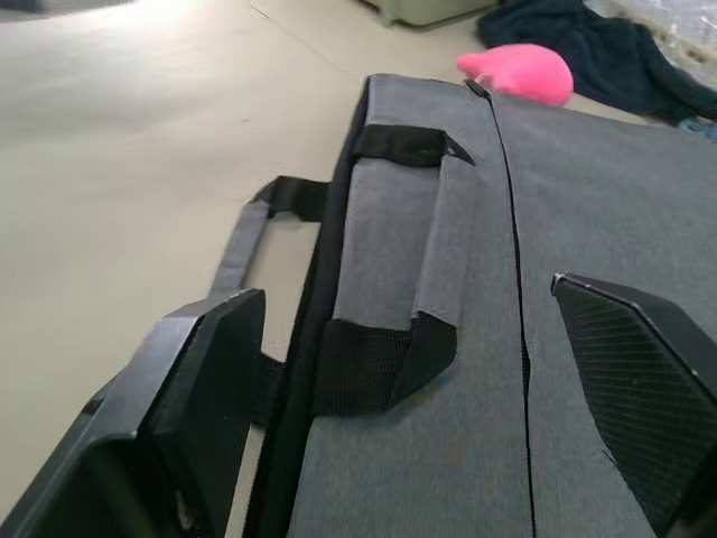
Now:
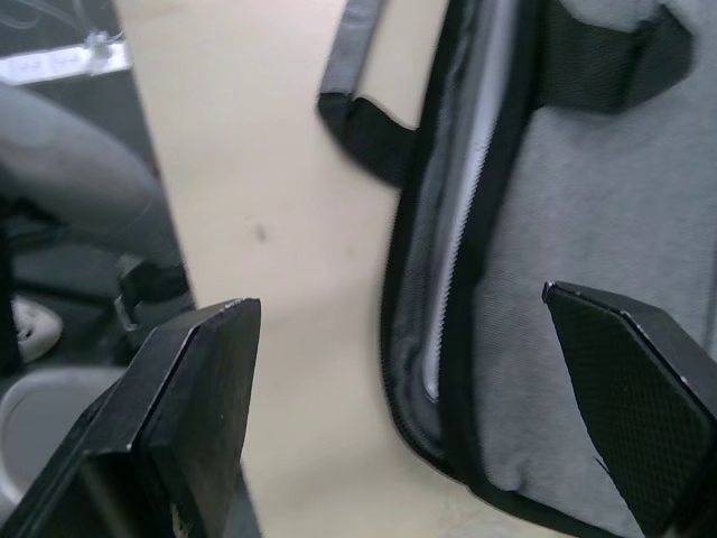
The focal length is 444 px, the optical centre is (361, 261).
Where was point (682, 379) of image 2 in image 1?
on the gripper
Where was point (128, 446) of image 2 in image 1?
on the gripper
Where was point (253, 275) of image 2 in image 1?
out of view
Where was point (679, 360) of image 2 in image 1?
on the gripper
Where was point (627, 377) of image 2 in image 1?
on the gripper
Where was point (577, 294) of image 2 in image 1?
on the gripper
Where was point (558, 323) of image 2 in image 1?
on the gripper
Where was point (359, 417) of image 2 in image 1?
out of view
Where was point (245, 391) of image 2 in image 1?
on the gripper
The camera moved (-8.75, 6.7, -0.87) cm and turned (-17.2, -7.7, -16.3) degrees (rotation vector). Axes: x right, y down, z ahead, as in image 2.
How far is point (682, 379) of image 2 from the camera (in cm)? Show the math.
Match in image 1: it moves with the camera, so can't triangulate
Depth by eye ≈ 6.2 cm
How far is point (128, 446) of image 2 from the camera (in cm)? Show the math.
Match in image 1: it moves with the camera, so can't triangulate
Depth by eye ≈ 5.4 cm
